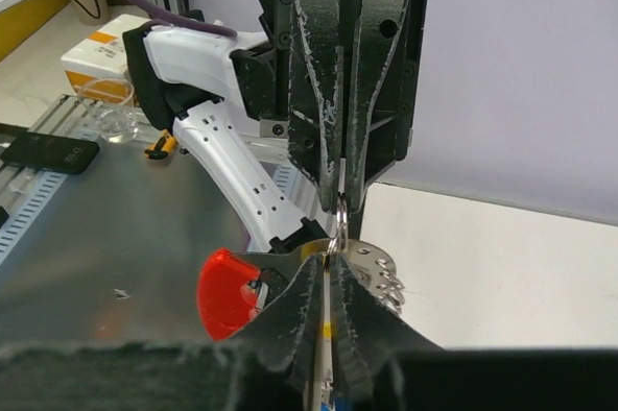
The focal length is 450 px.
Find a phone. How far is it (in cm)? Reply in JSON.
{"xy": [45, 152], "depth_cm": 75.7}
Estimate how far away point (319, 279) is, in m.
0.12
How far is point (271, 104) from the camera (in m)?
0.34
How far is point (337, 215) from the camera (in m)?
0.17
